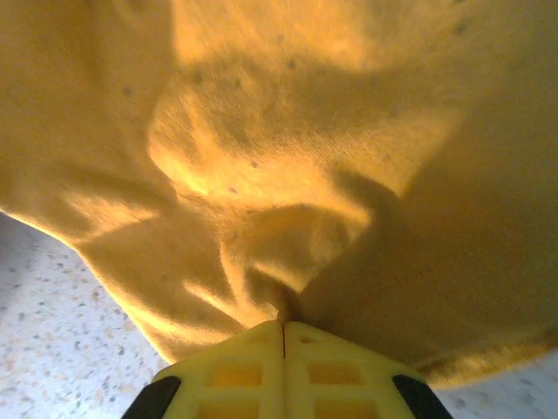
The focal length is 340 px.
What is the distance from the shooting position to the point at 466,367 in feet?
0.296

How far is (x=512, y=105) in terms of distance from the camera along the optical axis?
0.264 feet

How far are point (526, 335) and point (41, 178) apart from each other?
15.4 centimetres

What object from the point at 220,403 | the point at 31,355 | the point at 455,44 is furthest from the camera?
the point at 31,355

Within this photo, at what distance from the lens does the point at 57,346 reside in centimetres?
14.9

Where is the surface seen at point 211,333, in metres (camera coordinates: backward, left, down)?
(-0.108, 0.022, 0.038)

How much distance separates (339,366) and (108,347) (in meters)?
0.110

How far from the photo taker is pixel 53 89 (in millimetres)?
114

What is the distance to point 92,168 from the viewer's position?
0.388ft

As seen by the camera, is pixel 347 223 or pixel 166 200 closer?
pixel 347 223

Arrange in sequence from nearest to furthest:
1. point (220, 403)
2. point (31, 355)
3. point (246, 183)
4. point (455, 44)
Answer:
point (220, 403) → point (455, 44) → point (246, 183) → point (31, 355)

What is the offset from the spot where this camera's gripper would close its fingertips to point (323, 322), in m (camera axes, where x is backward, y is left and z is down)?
(-0.003, -0.011, -0.004)

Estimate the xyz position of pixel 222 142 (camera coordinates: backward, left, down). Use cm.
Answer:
(-10.1, 1.7, -2.1)

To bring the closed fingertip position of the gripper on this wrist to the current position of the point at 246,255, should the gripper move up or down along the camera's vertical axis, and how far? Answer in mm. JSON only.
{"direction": "up", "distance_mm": 22}

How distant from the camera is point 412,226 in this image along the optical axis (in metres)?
0.090

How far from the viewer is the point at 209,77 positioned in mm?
102

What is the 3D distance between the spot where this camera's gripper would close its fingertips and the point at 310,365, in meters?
0.024

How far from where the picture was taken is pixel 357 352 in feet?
0.236

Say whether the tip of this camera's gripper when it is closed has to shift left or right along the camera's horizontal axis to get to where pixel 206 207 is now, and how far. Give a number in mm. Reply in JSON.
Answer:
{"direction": "left", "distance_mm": 26}

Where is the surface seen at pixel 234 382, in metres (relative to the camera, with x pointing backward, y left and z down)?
(-0.073, 0.010, 0.036)

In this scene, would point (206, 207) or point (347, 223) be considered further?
point (206, 207)

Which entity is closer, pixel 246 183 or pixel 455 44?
pixel 455 44

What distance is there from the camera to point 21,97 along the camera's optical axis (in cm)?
11.2

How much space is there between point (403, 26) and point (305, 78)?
26 millimetres

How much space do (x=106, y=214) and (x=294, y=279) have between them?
72mm

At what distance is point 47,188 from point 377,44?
0.114 metres
